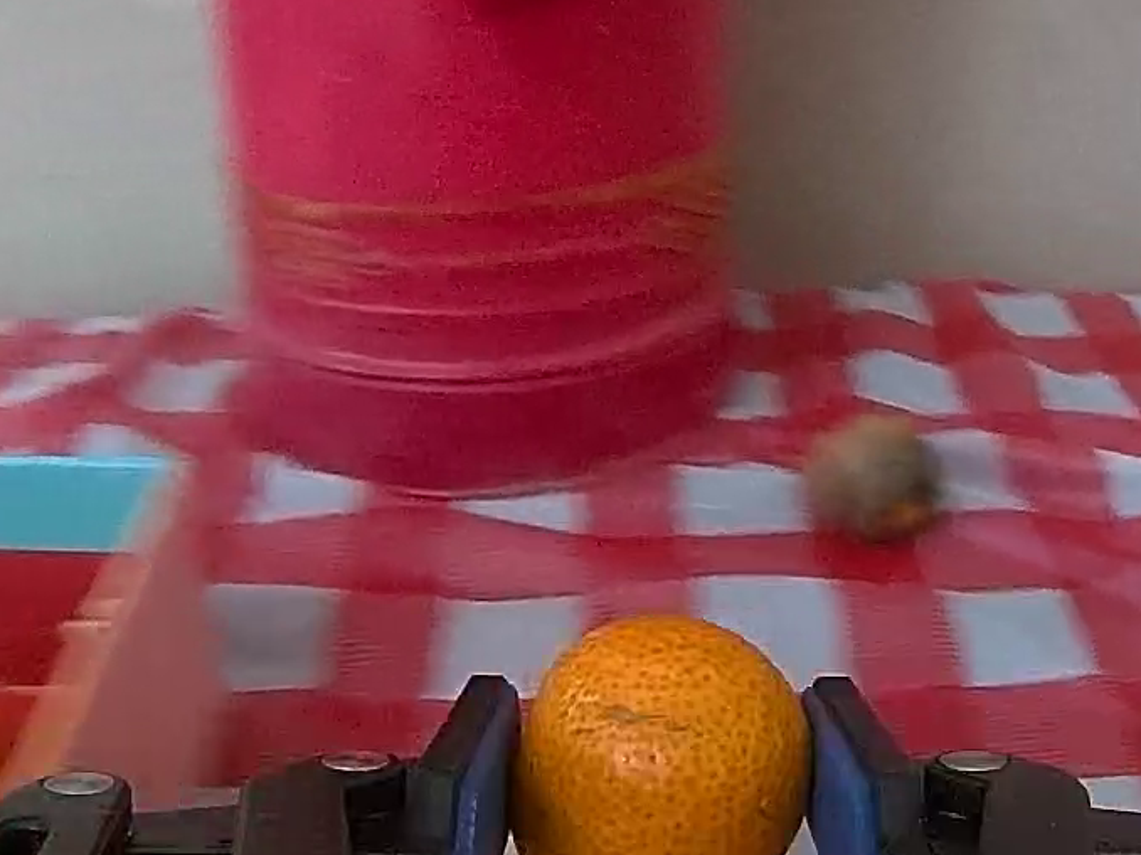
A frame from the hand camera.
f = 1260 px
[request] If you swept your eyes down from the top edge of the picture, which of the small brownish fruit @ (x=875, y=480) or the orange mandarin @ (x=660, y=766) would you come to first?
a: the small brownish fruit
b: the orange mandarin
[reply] a: the small brownish fruit
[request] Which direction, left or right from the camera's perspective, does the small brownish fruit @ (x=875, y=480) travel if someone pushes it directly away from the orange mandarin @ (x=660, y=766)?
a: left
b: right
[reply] b: right
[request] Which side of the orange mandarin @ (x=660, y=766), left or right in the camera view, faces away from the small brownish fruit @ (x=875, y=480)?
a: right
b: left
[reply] b: left
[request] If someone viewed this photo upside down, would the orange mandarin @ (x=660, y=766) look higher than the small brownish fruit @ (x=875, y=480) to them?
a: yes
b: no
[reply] a: yes
